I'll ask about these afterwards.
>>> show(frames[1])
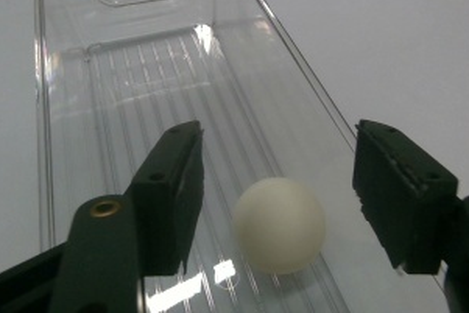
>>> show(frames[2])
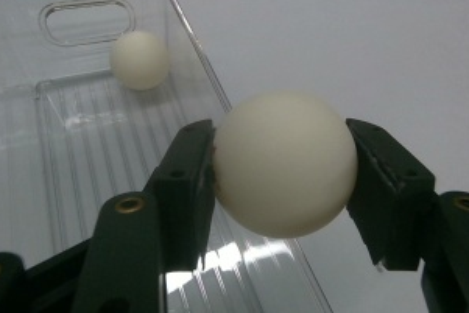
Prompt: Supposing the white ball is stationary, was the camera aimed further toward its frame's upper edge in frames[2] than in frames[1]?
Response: no

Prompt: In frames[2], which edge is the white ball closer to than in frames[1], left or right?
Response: left

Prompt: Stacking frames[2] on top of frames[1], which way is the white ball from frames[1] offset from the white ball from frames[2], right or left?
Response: right

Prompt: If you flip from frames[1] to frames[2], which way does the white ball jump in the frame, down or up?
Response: up

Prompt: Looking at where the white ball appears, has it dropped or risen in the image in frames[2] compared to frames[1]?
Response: risen

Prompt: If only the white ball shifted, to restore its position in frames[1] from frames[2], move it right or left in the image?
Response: right

